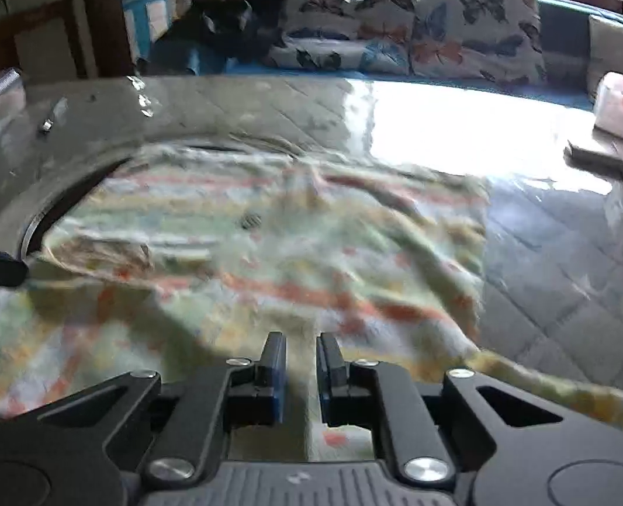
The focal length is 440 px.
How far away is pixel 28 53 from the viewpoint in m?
2.35

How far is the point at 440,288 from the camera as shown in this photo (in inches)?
9.76

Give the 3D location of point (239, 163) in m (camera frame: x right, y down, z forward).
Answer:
(-0.066, -0.081, 0.388)

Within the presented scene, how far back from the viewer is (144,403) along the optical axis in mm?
80

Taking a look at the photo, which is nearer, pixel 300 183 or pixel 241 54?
pixel 300 183

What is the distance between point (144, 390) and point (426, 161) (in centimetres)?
34.9

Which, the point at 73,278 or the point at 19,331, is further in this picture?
the point at 73,278

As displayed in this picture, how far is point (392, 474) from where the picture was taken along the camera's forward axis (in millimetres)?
59

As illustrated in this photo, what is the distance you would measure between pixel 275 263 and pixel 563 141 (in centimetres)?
36.5

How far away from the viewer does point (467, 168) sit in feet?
1.22

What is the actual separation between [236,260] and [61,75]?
297.4 cm

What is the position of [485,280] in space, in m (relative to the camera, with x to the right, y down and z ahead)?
(0.111, 0.018, 0.262)

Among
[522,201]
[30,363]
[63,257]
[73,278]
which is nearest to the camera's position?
[30,363]

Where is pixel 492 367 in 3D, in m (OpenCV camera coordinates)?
(0.086, 0.055, 0.190)

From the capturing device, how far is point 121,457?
0.210ft

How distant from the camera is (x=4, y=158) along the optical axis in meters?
0.45

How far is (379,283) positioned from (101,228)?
0.723 feet

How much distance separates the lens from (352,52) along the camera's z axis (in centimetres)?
159.2

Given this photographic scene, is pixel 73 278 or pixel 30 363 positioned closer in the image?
pixel 30 363

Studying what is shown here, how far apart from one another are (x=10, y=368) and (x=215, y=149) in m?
0.29

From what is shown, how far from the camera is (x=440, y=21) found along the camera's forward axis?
1578 millimetres

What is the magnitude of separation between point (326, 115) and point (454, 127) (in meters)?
0.14

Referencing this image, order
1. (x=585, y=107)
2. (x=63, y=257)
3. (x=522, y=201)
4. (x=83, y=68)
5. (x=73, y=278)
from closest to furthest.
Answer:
(x=73, y=278) → (x=63, y=257) → (x=522, y=201) → (x=585, y=107) → (x=83, y=68)
